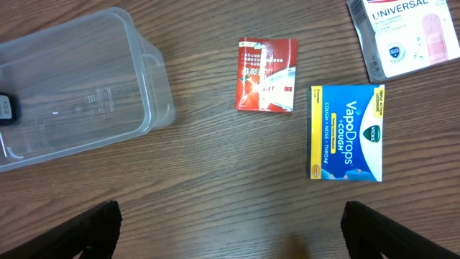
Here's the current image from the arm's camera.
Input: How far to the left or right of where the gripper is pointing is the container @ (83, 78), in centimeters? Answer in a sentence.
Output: That's 22.1 cm to the left.
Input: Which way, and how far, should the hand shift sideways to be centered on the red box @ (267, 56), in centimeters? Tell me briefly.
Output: For the red box: 4.6 cm to the right.
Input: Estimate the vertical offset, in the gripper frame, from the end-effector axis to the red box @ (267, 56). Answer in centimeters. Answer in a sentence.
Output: Shift 3.4 cm up.
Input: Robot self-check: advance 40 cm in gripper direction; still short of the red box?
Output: Nope.
